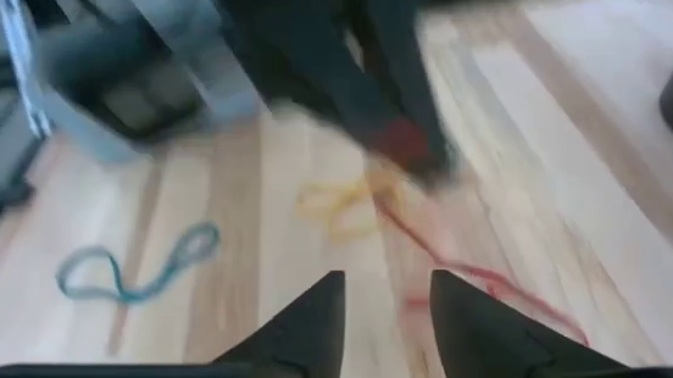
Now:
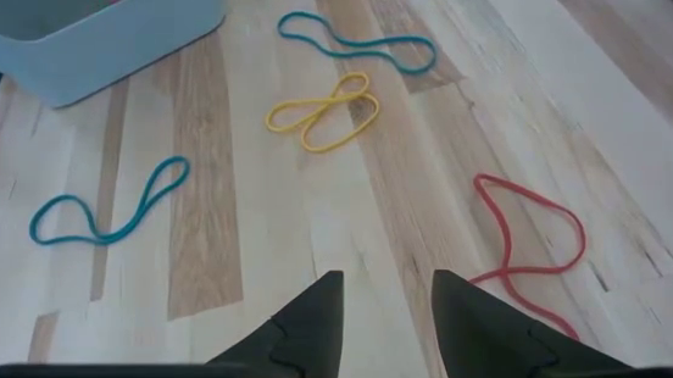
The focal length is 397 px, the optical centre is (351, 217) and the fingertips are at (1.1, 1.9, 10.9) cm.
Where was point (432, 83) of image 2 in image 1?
[453, 185]
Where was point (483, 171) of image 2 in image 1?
[494, 271]
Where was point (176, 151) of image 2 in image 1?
[207, 220]
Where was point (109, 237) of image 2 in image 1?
[132, 295]
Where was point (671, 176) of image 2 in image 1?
out of view
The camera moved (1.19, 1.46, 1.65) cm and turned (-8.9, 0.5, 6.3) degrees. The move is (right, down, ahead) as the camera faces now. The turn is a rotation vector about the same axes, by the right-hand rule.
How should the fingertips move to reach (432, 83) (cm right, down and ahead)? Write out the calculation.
Same point in image 1: (453, 185)
Lens distortion: small
Corrected for the turn = (453, 185) rotated by (8.9, -0.5, -6.3) degrees = (444, 111)
Shift in y = 111 - 83 = 28 px
Pixels from centre = 111 - 217 = -106 px
Depth = (focal length * move down - pixels from centre * move ahead) / shift = (397 * 1.46 - (-106) * 1.65) / 28 = (579.62 - (-174.9)) / 28 = 754.52 / 28 = 26.9 cm
Right of the camera = (x - centre x) * depth / focal length = (432 - 351) * 26.9 / 397 = 5.5 cm
Down from the camera = (y - centre y) * depth / focal length = (83 - 217) * 26.9 / 397 = -9.1 cm
Offset = (right, down, depth) - fingertips = (5.5, -9.1, 26.9) - (1.1, 1.9, 10.9) = (4.4, -11.0, 16.0) cm
If I closed now, would that point be between the fingertips? no
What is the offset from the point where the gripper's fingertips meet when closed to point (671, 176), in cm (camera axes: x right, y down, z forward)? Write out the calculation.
Same point in image 1: out of view, so can't triangulate
Depth by eye ≈ 21.1 cm
Right of the camera ≈ 17.2 cm
Down from the camera ≈ -2.2 cm
Offset = (right, down, depth) - fingertips = (17.2, -2.2, 21.1) - (1.1, 1.9, 10.9) = (16.1, -4.1, 10.2) cm
If I closed now, would that point be between the fingertips? no
